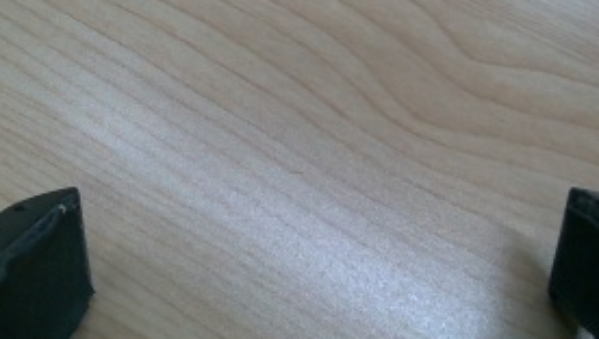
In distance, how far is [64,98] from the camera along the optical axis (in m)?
0.12

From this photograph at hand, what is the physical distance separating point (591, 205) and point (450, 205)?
3.2 centimetres

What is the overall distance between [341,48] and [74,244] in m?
0.08

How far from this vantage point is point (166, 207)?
106mm

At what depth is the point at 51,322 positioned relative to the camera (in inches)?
2.82

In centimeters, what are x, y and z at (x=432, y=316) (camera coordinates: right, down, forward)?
(2.7, 3.0, 9.7)

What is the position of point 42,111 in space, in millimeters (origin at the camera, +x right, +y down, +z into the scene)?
(-65, -14, 115)

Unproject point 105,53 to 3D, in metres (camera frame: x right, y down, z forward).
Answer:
(-0.052, -0.031, 0.124)

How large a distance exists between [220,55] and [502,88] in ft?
0.24

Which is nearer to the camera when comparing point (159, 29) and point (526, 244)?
point (526, 244)

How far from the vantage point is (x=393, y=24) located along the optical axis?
132 millimetres

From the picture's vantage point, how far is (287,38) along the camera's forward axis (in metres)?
0.13

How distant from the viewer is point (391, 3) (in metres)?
0.14

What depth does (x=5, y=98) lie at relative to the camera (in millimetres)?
116

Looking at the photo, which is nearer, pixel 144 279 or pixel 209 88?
pixel 144 279

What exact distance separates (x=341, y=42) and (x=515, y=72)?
46 millimetres

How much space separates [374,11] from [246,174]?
0.06 meters

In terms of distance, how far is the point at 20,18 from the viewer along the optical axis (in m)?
0.13

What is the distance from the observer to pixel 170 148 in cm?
11.2

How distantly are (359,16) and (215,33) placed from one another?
40mm
